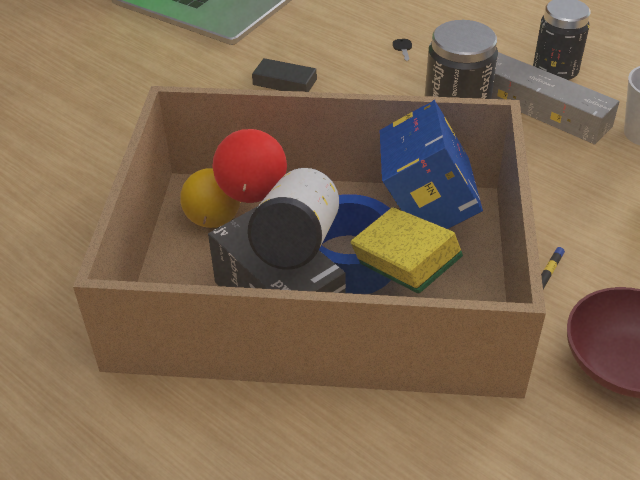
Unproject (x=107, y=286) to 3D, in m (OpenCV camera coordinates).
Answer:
(-0.182, 0.040, 0.755)

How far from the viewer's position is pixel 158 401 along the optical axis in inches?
32.06

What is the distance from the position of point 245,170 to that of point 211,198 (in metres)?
0.068

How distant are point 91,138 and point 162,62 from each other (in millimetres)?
181

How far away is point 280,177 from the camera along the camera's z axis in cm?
90.2

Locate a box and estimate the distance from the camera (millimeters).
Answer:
(428, 168), 835 millimeters

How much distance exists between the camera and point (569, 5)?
1126mm

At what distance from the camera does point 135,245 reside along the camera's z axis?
2.966 ft

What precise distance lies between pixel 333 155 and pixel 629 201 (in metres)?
0.340

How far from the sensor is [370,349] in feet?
2.558

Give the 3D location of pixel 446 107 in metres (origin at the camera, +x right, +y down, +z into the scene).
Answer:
(0.135, -0.142, 0.942)

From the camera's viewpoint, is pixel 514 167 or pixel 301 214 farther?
pixel 514 167

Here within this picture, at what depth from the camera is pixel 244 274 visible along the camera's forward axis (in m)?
0.840

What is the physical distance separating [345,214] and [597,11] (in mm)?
607

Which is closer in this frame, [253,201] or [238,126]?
[253,201]

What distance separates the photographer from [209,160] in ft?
3.358

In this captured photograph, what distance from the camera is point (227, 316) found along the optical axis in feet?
2.510

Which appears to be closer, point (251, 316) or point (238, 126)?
point (251, 316)
